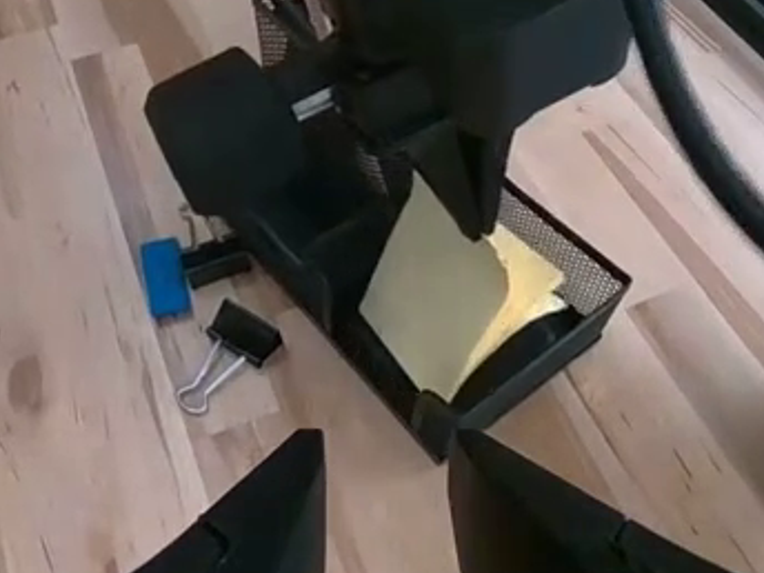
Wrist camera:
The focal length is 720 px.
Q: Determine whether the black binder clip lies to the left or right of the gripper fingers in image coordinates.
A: Left
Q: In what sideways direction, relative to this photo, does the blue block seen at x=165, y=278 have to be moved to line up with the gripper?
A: Right
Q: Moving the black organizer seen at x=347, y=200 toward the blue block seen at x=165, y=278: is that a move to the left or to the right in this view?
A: Left
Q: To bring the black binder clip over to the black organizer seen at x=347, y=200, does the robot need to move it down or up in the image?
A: Up
